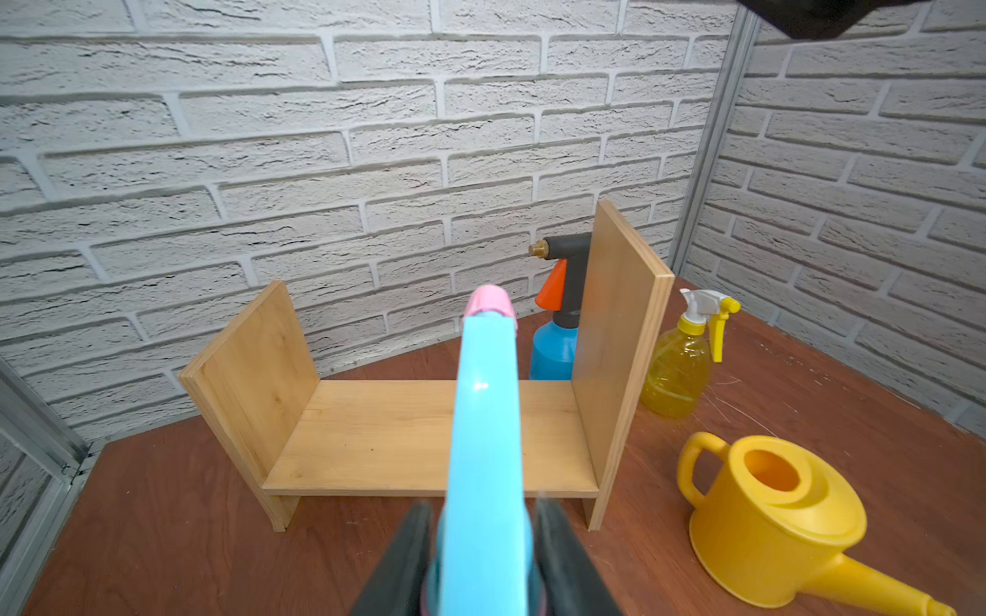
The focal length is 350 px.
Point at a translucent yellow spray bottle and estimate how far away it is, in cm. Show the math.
Location: (683, 358)
Edges: (665, 416), (710, 290)
Apparent span = √((710 − 665)² + (416 − 290)²) = 134 px
Physical span ≈ 18.2 cm
Distance from the camera = focal length × physical span / apparent span = 350 × 18.2 / 134 = 47.5 cm
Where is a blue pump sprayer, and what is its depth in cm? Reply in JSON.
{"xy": [556, 337], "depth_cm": 47.1}
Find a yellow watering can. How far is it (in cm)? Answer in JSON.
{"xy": [778, 516], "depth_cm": 27.7}
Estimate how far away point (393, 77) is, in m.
0.45
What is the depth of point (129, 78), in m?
0.36
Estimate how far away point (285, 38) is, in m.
0.39
